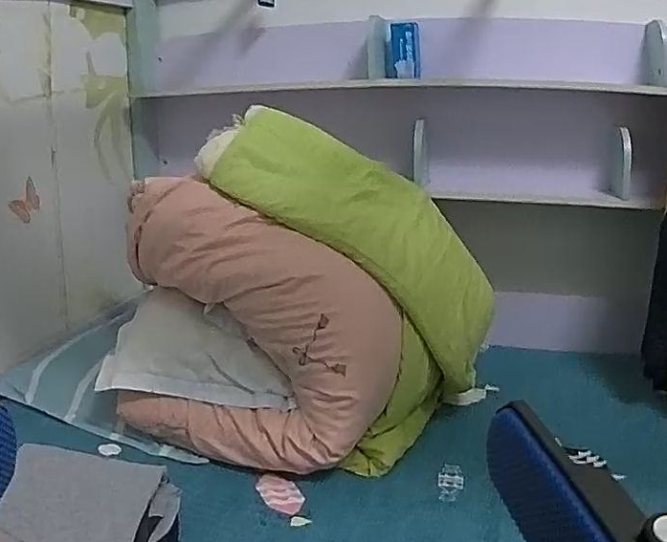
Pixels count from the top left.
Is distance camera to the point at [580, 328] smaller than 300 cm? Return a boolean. True
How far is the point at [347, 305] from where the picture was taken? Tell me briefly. The point at [347, 305] is at a depth of 89 cm.
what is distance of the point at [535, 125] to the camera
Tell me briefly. The z-distance from the camera to the point at [535, 125] is 122 cm.
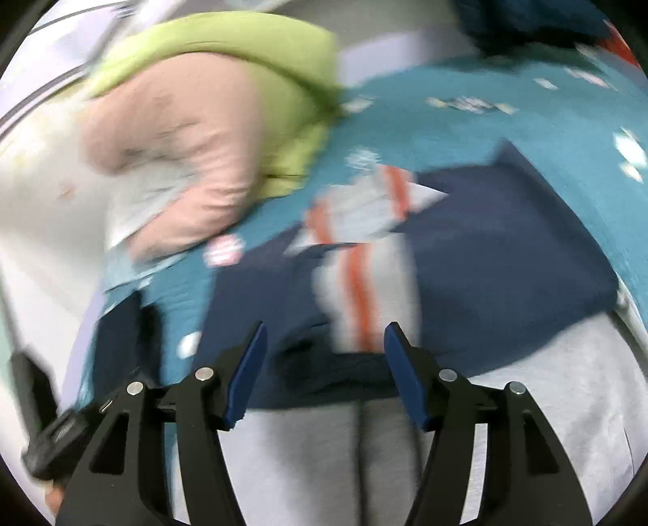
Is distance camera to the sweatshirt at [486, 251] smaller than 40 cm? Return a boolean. True
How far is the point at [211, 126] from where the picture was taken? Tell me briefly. The point at [211, 126] is at a depth of 31 cm.
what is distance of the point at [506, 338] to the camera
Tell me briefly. The z-distance from the camera to the point at [506, 338] is 14 cm.
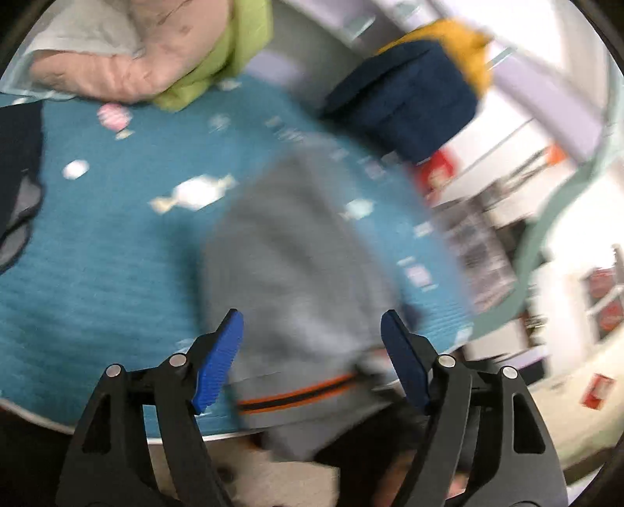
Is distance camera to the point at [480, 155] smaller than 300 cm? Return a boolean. True
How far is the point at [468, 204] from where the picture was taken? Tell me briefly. The point at [468, 204] is at a depth of 100 cm.
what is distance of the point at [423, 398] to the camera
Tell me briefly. The z-distance from the camera to the point at [423, 398] is 7 cm.
